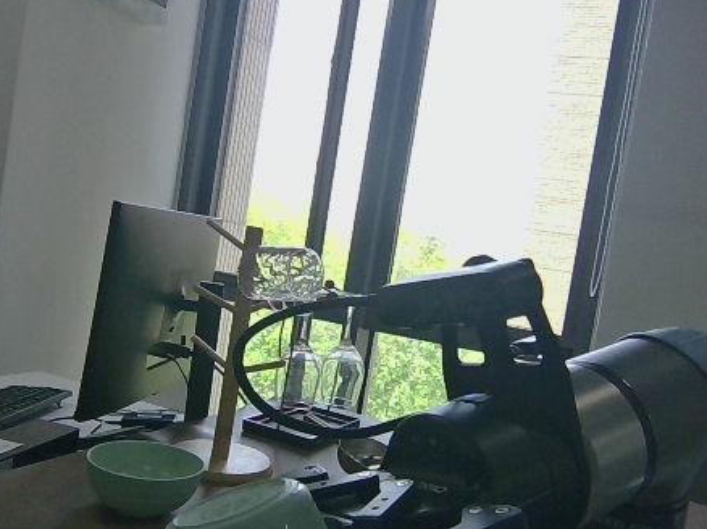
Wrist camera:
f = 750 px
Can you tell me which is farther away, the spot at (333, 123) or the spot at (648, 455)?
A. the spot at (648, 455)
B. the spot at (333, 123)

B.

Can you tell me which is farther away, the spot at (4, 407) or the spot at (435, 437)?
A. the spot at (435, 437)
B. the spot at (4, 407)

B.

Can you tell me which is farther away, the spot at (126, 292) or the spot at (44, 131)?
A. the spot at (126, 292)
B. the spot at (44, 131)

B.

